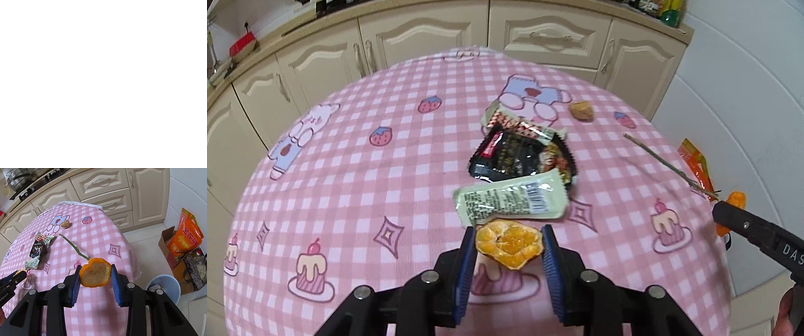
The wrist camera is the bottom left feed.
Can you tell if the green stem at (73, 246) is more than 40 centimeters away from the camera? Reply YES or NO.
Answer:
NO.
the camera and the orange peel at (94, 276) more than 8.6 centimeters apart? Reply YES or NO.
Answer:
YES.
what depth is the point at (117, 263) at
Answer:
15.8 centimeters.
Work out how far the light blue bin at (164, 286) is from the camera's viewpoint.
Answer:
60.7 centimeters.
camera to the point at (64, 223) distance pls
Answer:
23.5 centimeters.
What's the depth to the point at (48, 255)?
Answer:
21.3 centimeters.
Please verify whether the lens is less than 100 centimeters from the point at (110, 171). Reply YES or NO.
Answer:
YES.
